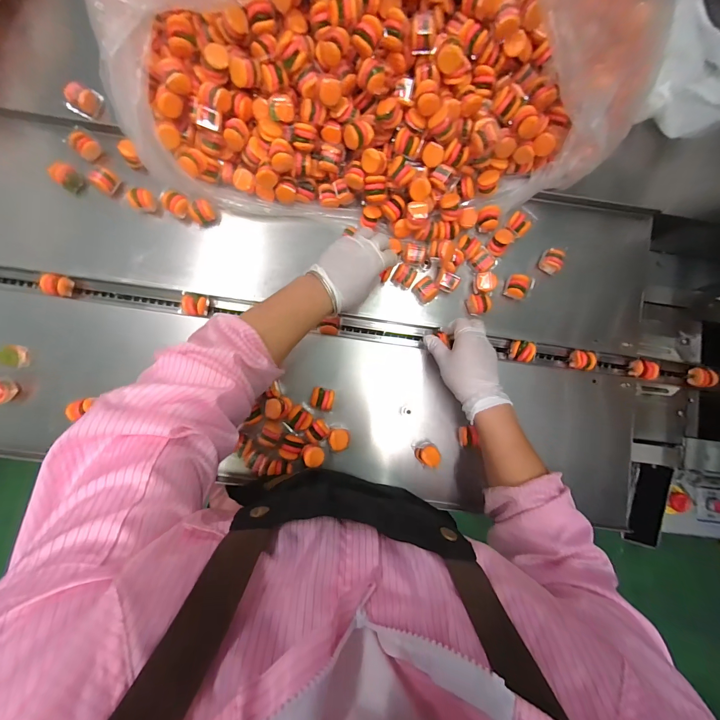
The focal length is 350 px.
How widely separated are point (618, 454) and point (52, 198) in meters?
1.240

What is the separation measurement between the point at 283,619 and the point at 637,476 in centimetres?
77.2

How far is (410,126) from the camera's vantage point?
0.468m

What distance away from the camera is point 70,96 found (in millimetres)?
482

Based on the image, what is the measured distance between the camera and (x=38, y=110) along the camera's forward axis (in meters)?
0.607

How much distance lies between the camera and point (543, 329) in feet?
3.026

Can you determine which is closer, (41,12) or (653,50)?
(653,50)

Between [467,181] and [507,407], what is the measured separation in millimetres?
333

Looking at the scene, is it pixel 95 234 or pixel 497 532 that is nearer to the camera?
pixel 497 532

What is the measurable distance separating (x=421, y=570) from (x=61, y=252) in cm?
97.8

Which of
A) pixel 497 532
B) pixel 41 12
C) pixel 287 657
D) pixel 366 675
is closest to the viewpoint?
pixel 287 657

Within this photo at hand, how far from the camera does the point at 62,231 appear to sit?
763 millimetres

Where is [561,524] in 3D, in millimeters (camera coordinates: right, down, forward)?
(223, 182, 383)

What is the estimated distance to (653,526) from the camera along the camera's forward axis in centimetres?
70.0

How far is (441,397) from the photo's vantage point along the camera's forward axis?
0.547m

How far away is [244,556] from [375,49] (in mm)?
562

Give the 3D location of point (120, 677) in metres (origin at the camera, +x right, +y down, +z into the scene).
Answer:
(-0.112, 0.149, 0.162)

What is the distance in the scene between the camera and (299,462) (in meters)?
0.502

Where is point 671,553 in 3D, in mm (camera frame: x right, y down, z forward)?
(1110, 691, 1235)

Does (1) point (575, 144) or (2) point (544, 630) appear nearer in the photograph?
(2) point (544, 630)

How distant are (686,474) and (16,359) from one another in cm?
121.1

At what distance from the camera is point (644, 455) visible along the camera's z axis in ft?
1.939

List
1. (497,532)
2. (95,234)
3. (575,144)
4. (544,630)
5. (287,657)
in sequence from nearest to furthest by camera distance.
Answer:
(287,657) → (544,630) → (497,532) → (575,144) → (95,234)
